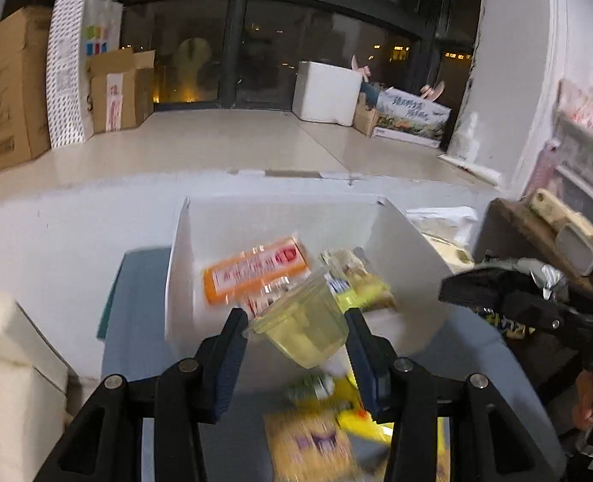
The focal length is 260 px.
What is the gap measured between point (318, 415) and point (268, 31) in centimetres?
96.2

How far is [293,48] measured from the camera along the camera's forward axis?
707mm

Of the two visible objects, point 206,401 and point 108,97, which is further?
point 108,97

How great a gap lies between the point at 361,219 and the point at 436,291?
0.546 ft

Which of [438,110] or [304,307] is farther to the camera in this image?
[438,110]

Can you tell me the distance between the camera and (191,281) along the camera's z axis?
31.5 centimetres

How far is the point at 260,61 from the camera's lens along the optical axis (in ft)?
2.346

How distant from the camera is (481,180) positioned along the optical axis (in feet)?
2.027

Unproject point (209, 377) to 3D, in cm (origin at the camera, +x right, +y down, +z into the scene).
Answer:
(-3.0, 4.7, 7.8)

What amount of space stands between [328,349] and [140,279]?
0.340 metres

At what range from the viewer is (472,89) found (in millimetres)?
613

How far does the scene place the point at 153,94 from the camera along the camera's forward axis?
0.673 metres

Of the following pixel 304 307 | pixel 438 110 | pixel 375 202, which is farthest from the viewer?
pixel 438 110

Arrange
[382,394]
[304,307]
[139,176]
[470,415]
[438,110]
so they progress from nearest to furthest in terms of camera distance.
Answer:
[470,415] < [382,394] < [304,307] < [139,176] < [438,110]

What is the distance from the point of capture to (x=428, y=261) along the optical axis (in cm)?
29.5

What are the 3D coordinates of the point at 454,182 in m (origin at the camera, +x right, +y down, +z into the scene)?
(0.359, -0.134, 0.512)

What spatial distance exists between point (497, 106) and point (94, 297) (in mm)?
1151

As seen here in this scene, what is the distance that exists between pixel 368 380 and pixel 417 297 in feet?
0.898

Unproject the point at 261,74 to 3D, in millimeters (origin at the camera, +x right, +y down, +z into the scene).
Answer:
(-117, -557, 746)

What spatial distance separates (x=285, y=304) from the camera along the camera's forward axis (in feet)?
0.323

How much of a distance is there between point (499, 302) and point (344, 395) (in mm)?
169

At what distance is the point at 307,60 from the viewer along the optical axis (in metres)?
0.744
